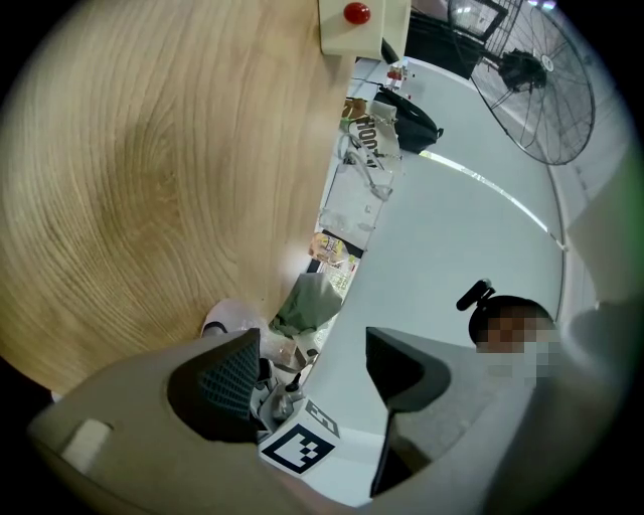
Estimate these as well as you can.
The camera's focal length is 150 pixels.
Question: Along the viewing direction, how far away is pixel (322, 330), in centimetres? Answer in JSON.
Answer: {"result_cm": 66.4}

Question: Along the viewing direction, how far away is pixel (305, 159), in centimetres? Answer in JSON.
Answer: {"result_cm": 22.8}

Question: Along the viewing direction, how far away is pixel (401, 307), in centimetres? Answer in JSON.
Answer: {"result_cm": 66.4}

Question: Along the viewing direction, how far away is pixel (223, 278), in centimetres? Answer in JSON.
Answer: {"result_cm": 16.5}

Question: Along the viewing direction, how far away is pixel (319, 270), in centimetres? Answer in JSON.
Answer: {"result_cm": 82.1}

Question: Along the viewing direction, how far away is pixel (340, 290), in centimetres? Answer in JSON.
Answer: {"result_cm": 72.5}

